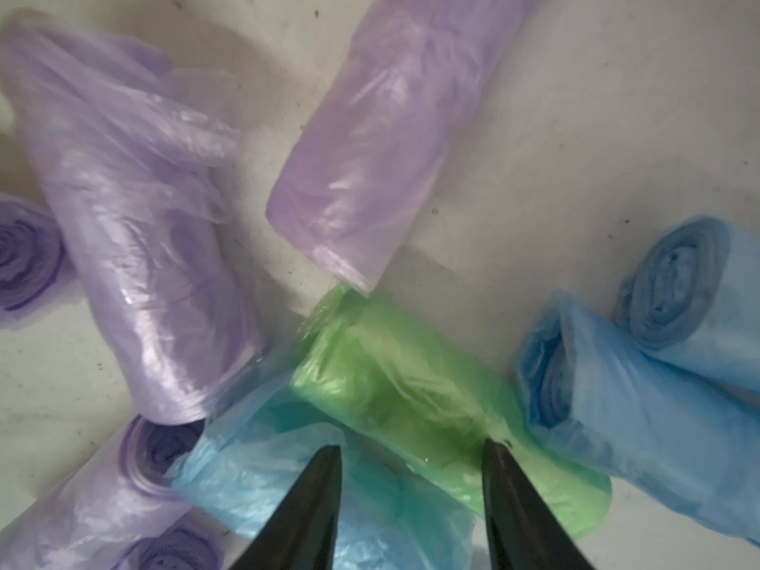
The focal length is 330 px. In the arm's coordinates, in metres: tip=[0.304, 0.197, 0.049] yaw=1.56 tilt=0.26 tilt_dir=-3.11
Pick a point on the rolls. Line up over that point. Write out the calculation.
Rolls: pixel (395, 390)
Where the gripper would land: (414, 456)
Offset right in the image ≈ -0.005 m
Offset up in the image ≈ 0.019 m
Image right, in the arm's axes = (cos(yaw), sin(yaw)) = (cos(1.56), sin(1.56)) = (0.011, 1.000)
Image up, in the arm's axes = (-sin(yaw), cos(yaw)) = (-1.000, 0.011)
Move = offset right × image right + offset up × image up = -0.005 × (0.011, 1.000) + 0.019 × (-1.000, 0.011) = (-0.019, -0.005) m
Goal = tip + move = (0.304, 0.197) + (-0.019, -0.005) = (0.285, 0.192) m
Distance to move = √((-0.019)² + (-0.005)²) = 0.01965 m
Already lined up (within 0.02 m)? 0.01965 < 0.02, so yes
